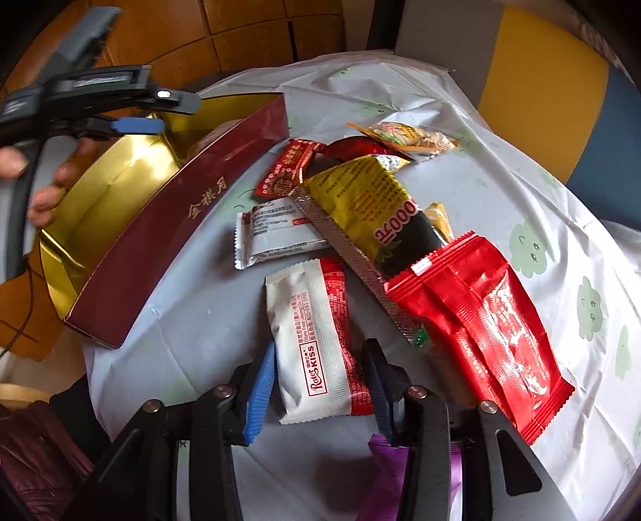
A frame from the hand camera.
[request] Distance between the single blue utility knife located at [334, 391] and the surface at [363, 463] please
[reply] I don't see the single blue utility knife anywhere in the frame.
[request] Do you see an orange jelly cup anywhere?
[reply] no
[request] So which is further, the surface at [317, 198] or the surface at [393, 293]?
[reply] the surface at [317, 198]
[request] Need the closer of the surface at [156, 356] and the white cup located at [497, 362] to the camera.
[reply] I can't answer that: there isn't a white cup in the photo.
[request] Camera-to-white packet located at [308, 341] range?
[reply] about 4.4 inches
